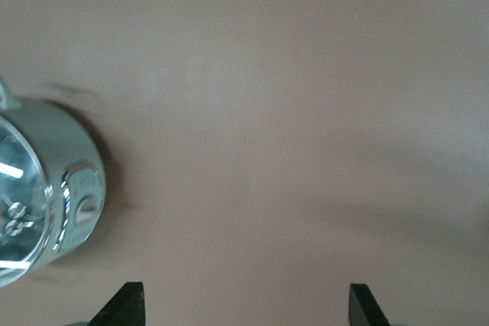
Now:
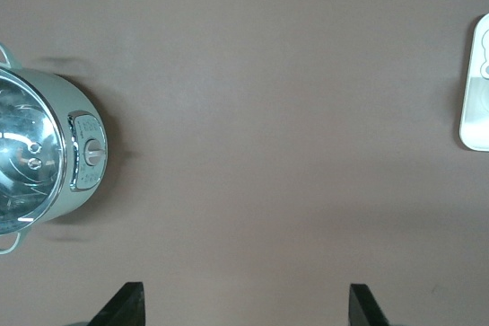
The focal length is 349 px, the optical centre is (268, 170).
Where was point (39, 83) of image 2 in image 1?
[37, 129]
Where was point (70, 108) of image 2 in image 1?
[67, 161]
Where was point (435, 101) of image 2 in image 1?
[479, 216]
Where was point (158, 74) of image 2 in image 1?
[175, 126]
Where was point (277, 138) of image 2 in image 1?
[294, 222]
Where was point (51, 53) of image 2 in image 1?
[60, 79]
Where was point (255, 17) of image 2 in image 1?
[296, 85]
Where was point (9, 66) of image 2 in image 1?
[3, 103]
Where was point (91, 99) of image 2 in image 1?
[96, 139]
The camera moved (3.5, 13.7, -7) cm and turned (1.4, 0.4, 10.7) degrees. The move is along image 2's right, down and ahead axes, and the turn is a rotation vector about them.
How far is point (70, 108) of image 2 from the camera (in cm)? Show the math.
In image 1: (67, 161)
Lens distortion: small
Without the rotation = (67, 161) rotated by (-1.4, -0.4, -10.7) degrees = (66, 207)
Disparity in y = 207 − 108 = 99 px
Pixels from centre = 207 − 170 = 37 px
Depth = (focal length × move down − pixels from centre × move ahead) ÷ disparity = (349 × 13.7 − 37 × (-7)) ÷ 99 = (4781.3 − (-259)) ÷ 99 = 5040.3 ÷ 99 = 50.9 cm
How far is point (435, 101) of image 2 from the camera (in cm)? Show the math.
In image 1: (479, 216)
Lens distortion: small
Without the rotation = (479, 216) rotated by (-1.4, -0.4, -10.7) degrees = (482, 185)
Disparity in y = 185 − 101 = 84 px
Pixels from centre = 185 − 170 = 15 px
Depth = (focal length × move down − pixels from centre × move ahead) ÷ disparity = (349 × 13.7 − 15 × (-7)) ÷ 84 = (4781.3 − (-105)) ÷ 84 = 4886.3 ÷ 84 = 58.2 cm
